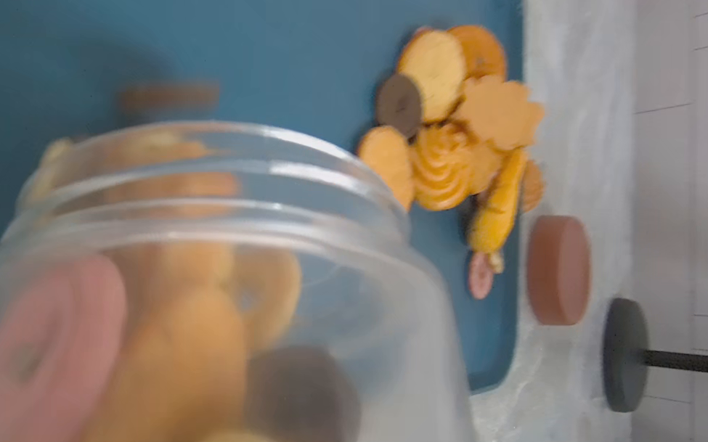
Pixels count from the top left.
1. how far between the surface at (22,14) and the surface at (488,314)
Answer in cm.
30.7cm
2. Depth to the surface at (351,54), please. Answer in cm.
23.2cm
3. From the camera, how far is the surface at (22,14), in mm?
111mm
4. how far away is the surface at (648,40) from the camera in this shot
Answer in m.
0.712m
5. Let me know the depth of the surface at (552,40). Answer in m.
0.458m
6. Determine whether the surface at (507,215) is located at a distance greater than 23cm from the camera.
yes
